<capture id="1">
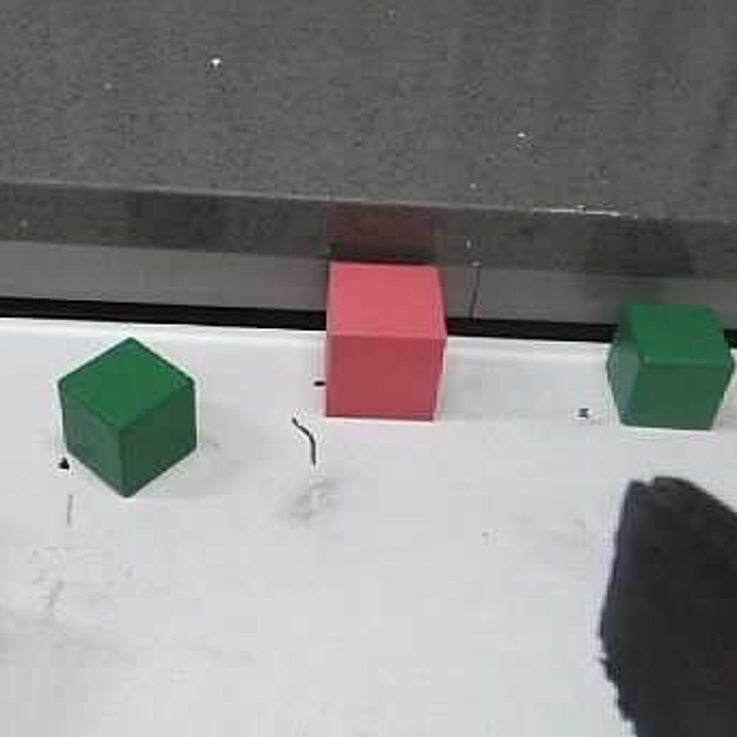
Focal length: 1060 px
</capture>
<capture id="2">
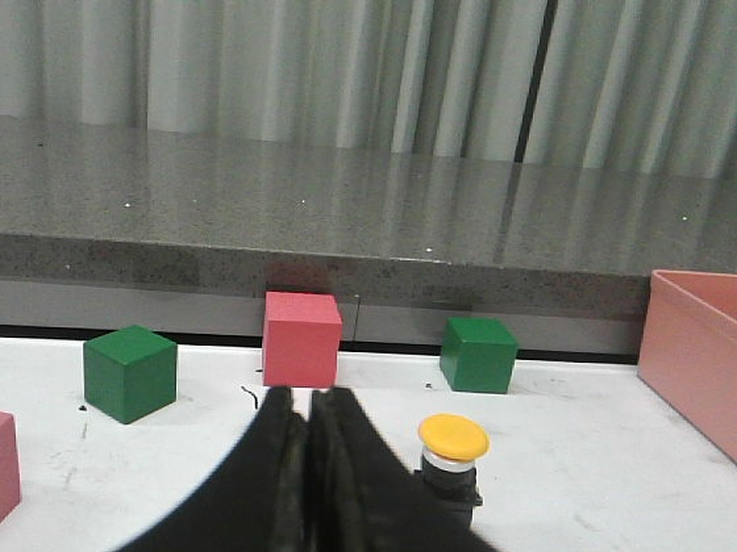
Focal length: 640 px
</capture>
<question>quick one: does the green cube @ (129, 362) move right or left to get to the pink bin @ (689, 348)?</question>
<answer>right</answer>
